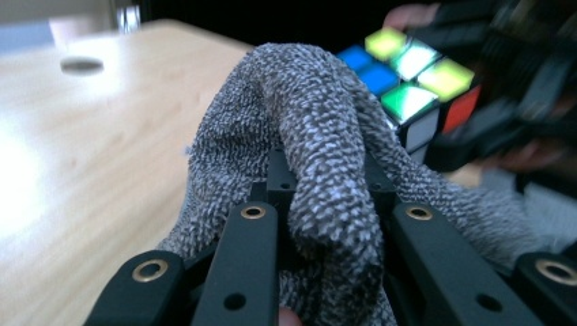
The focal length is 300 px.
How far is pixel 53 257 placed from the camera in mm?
187

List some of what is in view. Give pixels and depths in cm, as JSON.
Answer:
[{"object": "cloth", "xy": [320, 136], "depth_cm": 8.2}, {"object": "cube", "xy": [408, 88], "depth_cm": 12.0}]

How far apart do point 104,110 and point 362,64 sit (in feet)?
0.986

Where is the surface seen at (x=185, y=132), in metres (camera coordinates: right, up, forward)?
(-0.110, 0.033, 0.316)

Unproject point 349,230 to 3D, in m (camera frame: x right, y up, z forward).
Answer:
(0.014, -0.016, 0.068)

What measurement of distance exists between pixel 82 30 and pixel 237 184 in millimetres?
1875

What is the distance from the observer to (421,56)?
0.426 feet

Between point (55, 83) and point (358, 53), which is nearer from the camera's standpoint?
point (358, 53)

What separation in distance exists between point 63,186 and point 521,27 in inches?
12.69

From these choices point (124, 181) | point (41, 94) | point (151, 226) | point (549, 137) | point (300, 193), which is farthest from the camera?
point (41, 94)

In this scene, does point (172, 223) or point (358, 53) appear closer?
point (358, 53)

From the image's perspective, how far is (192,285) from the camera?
0.069 metres

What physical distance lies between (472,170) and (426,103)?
11.57 inches

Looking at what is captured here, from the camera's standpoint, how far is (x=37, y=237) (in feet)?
0.643

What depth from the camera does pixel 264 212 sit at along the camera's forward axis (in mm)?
75

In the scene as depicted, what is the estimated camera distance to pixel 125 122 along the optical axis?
31.1 centimetres

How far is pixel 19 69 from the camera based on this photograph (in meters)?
0.357

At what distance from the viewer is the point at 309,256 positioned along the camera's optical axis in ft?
0.252
